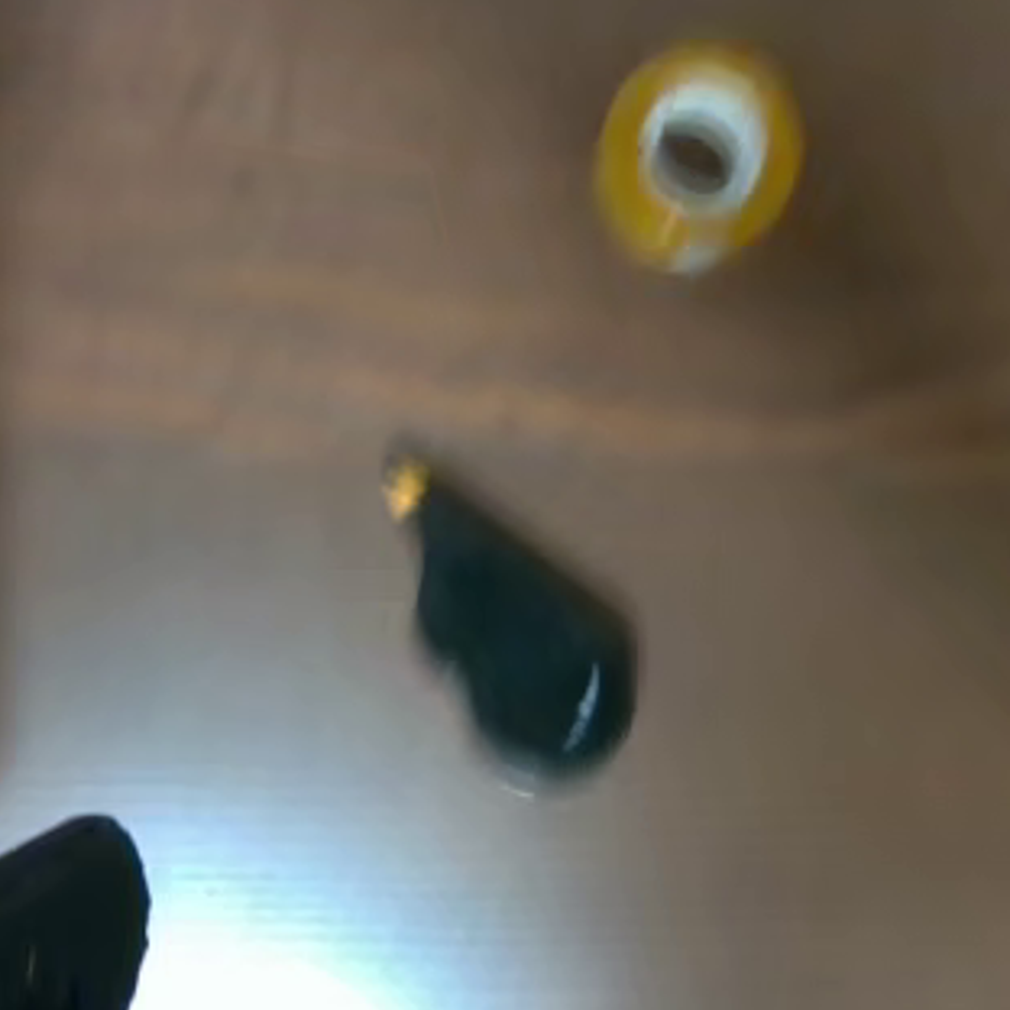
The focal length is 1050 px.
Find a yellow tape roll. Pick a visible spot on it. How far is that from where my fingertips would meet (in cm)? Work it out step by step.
Where the fingertips would meet: pixel (625, 898), depth ≈ 9.5 cm
Yellow tape roll: pixel (697, 157), depth ≈ 30.4 cm
Ahead = object depth − fingertip depth = 30.4 − 9.5 = 20.9 cm
Right of the fingertips ≈ 2.0 cm
Down from the fingertips ≈ -13.8 cm
Straight-line distance = √(ahead² + right² + down²) = √(20.9² + 2.0² + (-13.8)²) = 25.1 cm
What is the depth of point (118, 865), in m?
0.094
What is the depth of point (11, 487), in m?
0.276
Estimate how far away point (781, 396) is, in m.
0.312
